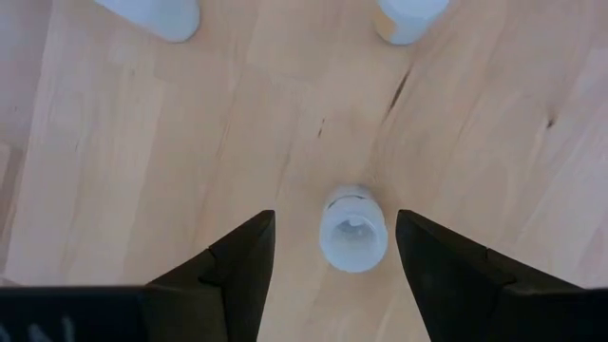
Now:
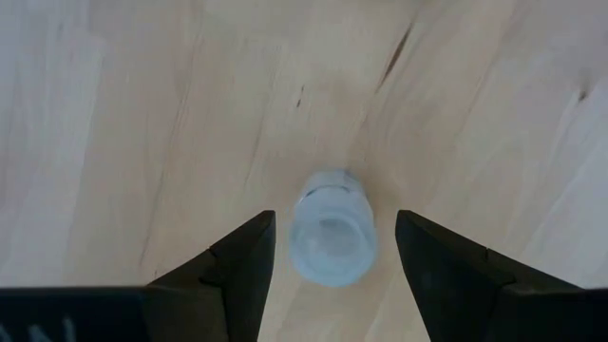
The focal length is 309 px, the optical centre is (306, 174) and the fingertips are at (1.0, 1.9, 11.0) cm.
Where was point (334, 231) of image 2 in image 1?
[353, 228]
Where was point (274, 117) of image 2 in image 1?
[300, 143]
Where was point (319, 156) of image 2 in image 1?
[338, 173]
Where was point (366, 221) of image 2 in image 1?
[378, 222]
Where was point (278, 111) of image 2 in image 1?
[303, 138]
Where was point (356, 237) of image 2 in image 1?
[371, 234]
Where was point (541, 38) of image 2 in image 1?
[514, 79]
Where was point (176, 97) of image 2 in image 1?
[219, 128]
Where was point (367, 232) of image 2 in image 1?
[379, 230]
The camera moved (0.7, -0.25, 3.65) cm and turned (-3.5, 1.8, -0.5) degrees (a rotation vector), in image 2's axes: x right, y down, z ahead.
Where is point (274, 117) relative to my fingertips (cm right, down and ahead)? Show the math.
Match in image 1: (300, 143)
Lens distortion: small
Corrected for the turn = (300, 143) rotated by (3.5, -1.8, 0.5) degrees = (291, 124)
Parallax in x = 291 - 274 = 17 px
Pixels from centre = 291 - 306 = -15 px
Depth = (focal length * move right - pixels from centre * move ahead) / parallax = (309 * 0.7 - (-15) * 3.65) / 17 = (216.3 - (-54.75)) / 17 = 271.05 / 17 = 15.9 cm
Right of the camera = (x - centre x) * depth / focal length = (274 - 306) * 15.9 / 309 = -1.6 cm
Down from the camera = (y - centre y) * depth / focal length = (117 - 174) * 15.9 / 309 = -2.9 cm
Offset = (right, down, depth) - fingertips = (-1.6, -2.9, 15.9) - (1.0, 1.9, 11.0) = (-2.6, -4.8, 4.9) cm
Would the fingertips close on that exact spot? no
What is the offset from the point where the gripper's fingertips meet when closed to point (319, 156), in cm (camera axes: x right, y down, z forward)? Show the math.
Match in image 1: (338, 173)
Lens distortion: small
Corrected for the turn = (338, 173) rotated by (3.5, -1.8, 0.5) degrees = (328, 154)
Parallax in x = 328 - 319 = 9 px, too small to triangulate
Estimated depth: about 16.2 cm
Right of the camera = (x - centre x) * depth / focal length = (319 - 306) * 16.2 / 309 = 0.7 cm
Down from the camera = (y - centre y) * depth / focal length = (156 - 174) * 16.2 / 309 = -0.9 cm
Offset = (right, down, depth) - fingertips = (0.7, -0.9, 16.2) - (1.0, 1.9, 11.0) = (-0.3, -2.8, 5.2) cm
Would the fingertips close on that exact spot? no
